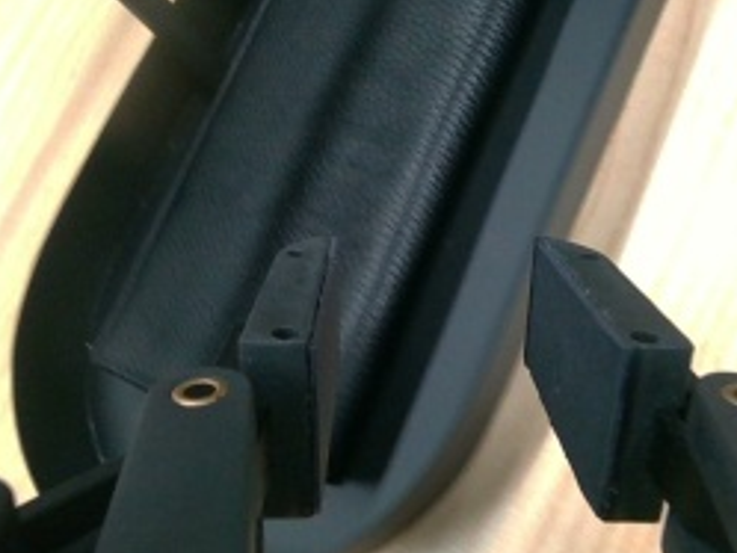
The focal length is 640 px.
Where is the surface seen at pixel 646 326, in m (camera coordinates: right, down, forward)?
(0.033, 0.006, 0.077)

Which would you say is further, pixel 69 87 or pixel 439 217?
pixel 69 87

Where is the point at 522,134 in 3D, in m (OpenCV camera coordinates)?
(0.044, -0.041, 0.184)

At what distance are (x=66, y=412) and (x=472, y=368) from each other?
13.5 centimetres

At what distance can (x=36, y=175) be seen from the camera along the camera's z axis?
274mm

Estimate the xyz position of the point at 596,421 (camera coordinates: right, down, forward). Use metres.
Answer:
(0.028, 0.018, 0.080)

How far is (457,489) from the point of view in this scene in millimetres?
167

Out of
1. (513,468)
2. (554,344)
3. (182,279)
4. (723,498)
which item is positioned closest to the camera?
(723,498)

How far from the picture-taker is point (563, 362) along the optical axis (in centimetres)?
9.0

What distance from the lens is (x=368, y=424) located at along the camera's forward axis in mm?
172

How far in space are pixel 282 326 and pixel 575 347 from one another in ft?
0.128

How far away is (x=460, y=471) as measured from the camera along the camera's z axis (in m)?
0.167

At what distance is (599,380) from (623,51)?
113mm

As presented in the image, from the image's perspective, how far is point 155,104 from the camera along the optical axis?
0.741ft

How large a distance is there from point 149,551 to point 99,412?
182 mm

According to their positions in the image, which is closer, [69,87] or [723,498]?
[723,498]

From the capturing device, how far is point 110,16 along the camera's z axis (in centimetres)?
29.1

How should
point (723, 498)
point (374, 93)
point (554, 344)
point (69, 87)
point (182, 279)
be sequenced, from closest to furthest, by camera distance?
point (723, 498) → point (554, 344) → point (374, 93) → point (182, 279) → point (69, 87)

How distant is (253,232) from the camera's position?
20.2cm

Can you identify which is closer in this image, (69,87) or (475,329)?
(475,329)

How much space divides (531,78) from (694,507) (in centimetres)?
14.3

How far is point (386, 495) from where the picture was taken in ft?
0.537

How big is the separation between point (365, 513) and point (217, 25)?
7.04 inches
